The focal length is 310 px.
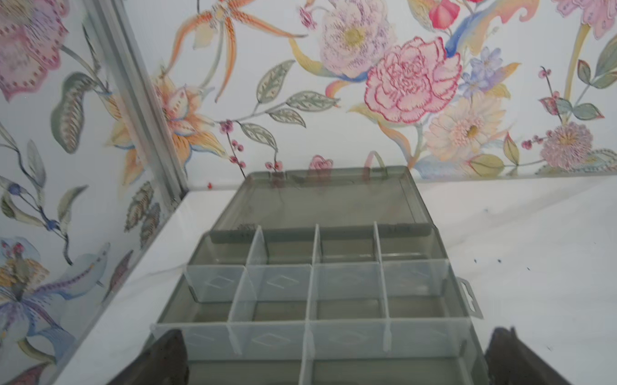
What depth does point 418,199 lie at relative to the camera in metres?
0.459

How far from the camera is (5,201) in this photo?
1.175 ft

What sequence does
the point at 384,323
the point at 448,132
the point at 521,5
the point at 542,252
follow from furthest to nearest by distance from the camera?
the point at 448,132, the point at 521,5, the point at 542,252, the point at 384,323

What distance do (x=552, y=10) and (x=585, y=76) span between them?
0.125 m

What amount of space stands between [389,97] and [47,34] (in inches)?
18.31

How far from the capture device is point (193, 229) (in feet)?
1.659

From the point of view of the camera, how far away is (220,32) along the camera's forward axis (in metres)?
0.477

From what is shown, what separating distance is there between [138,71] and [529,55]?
622mm

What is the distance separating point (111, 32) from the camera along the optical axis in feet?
1.517

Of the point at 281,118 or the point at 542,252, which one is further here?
the point at 281,118

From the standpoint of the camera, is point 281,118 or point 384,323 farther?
point 281,118

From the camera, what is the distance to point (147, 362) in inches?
3.35

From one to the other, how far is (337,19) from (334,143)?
0.193 metres

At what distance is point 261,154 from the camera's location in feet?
1.919

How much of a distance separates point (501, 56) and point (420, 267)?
0.359m

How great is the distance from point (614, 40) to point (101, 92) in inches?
30.81

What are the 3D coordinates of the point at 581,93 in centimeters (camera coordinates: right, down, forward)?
(46.0, -15.6, 46.4)

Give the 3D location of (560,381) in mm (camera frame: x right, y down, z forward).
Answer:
(59, 41, 68)

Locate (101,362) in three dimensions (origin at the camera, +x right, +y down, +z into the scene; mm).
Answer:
(-210, 163, 351)

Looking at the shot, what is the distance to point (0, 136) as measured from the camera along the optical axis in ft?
1.147

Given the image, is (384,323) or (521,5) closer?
(384,323)

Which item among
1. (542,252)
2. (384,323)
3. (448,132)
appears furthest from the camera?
(448,132)

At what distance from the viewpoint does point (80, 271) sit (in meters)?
0.445
